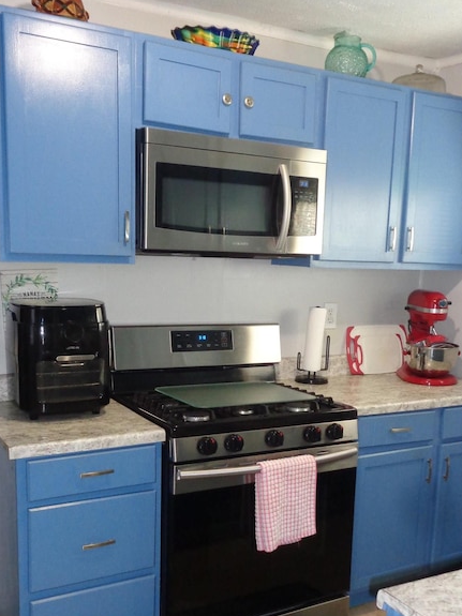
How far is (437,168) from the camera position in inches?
125

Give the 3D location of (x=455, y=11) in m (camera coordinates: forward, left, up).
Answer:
(2.76, -0.89, 1.17)

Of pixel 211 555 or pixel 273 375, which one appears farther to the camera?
pixel 273 375

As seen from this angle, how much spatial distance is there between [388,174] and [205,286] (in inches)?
37.6

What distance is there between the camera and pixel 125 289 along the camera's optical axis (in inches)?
108

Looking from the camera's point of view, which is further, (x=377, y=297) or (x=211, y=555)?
(x=377, y=297)

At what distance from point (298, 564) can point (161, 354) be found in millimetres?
989

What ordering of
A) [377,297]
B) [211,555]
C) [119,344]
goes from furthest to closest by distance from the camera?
[377,297]
[119,344]
[211,555]

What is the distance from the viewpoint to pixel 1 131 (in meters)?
2.20

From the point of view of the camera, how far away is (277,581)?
238cm

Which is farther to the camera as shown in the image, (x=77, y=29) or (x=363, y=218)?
(x=363, y=218)

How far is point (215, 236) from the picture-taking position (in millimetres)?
2542

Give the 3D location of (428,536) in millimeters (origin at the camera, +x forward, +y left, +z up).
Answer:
(2897, -880, -1017)

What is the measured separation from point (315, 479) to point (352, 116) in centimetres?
153

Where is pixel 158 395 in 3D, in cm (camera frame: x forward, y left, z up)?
(260, 29, -35)

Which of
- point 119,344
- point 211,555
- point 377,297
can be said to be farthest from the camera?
point 377,297

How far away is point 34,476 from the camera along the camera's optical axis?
6.54 ft

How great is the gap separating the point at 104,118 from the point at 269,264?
1.06 m

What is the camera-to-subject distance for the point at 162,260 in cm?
282

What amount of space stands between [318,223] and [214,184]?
495mm

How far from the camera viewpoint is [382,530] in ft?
8.98

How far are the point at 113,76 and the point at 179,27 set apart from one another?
23.9 inches

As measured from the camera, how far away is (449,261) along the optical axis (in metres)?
3.27
